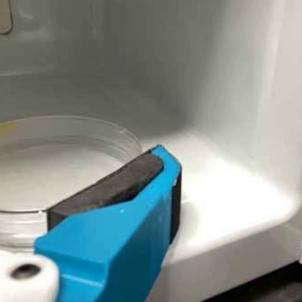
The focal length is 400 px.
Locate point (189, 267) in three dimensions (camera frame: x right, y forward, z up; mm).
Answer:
(16, 173, -48)

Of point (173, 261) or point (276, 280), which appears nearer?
point (173, 261)

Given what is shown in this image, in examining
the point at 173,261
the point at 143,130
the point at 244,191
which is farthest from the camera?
the point at 143,130

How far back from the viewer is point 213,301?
0.665ft

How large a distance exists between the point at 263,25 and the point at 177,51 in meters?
0.089

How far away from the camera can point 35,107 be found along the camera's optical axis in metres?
0.312

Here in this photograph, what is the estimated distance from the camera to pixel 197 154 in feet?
0.804

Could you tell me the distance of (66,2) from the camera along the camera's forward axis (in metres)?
0.354

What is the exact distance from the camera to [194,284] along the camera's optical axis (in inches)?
7.05

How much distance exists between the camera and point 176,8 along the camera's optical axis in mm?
249

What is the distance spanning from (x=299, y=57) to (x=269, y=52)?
0.019 m

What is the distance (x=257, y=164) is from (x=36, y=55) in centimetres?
24.7

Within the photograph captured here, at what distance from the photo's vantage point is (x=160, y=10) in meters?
0.270

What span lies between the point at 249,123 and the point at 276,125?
0.021m

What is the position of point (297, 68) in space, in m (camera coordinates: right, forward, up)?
(0.060, 0.163, 0.034)

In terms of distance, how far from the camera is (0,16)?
0.345 meters

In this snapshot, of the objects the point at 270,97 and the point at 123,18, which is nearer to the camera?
the point at 270,97
